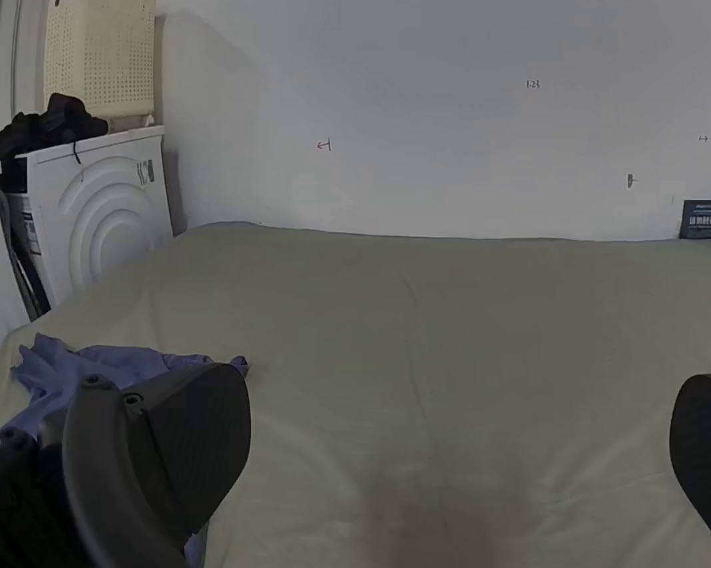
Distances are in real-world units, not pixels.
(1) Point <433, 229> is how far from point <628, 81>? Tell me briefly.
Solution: 0.774m or so.
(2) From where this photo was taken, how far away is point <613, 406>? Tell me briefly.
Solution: It's 0.415m away.
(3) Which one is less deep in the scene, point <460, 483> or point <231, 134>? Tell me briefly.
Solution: Point <460, 483>, it seems.
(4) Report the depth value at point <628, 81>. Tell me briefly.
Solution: About 0.776m.
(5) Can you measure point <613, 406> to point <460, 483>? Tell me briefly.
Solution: It's about 0.235m.
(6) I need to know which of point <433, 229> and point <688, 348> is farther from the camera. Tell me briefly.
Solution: Farther: point <433, 229>
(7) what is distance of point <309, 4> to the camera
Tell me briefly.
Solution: 0.964m from the camera.
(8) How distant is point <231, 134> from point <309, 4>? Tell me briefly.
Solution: About 0.510m.
